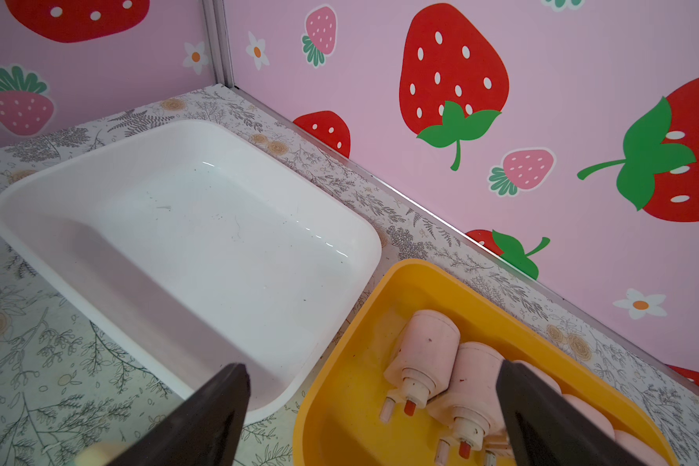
Calculate the end-effector-frame translation, excluding approach, that aligns the gripper with the yellow tray near (341, 437).
32 mm to the left and 207 mm down, then it's aligned.

